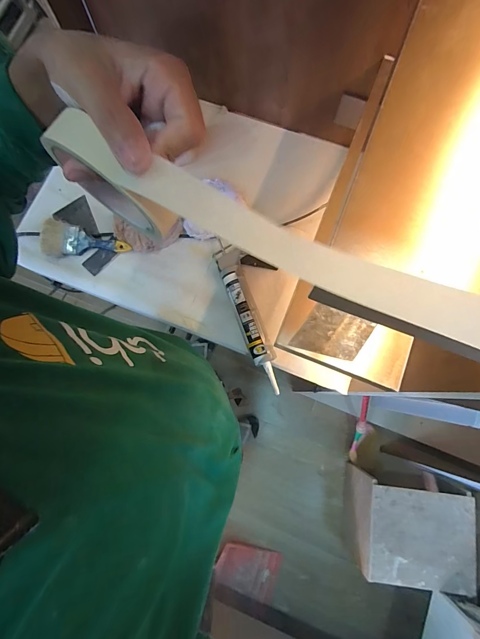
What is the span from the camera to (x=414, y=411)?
1115mm

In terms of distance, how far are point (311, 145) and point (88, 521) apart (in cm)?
90.6

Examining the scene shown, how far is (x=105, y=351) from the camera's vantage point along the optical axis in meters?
0.34

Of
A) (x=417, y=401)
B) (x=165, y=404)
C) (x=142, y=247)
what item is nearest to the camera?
(x=165, y=404)

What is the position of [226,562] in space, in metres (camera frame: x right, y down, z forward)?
(-0.056, 0.984, 1.282)

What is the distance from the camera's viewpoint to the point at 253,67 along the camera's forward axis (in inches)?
29.14

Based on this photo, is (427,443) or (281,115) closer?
(281,115)

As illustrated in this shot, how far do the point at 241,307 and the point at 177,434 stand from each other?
390 millimetres

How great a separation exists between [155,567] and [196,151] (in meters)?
0.90

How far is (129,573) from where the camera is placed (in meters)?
0.21

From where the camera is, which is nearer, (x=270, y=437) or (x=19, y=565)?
(x=19, y=565)

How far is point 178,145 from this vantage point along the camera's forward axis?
7.15 inches

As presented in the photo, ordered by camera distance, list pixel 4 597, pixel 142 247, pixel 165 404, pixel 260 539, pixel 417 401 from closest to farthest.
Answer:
pixel 4 597 → pixel 165 404 → pixel 142 247 → pixel 417 401 → pixel 260 539

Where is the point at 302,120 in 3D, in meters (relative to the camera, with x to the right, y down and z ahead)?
(0.161, -0.513, 0.816)

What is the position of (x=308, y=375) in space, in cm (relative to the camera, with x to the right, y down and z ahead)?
(15.4, 12.6, 71.4)

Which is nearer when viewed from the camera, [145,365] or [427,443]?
[145,365]

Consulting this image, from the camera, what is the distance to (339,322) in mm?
510

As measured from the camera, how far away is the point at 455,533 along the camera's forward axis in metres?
1.06

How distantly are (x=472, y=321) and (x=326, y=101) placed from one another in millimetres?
812

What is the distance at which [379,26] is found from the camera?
2.022 ft

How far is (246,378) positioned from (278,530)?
2.094 ft

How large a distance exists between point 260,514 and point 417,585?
0.58m

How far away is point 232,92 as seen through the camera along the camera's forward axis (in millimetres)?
804
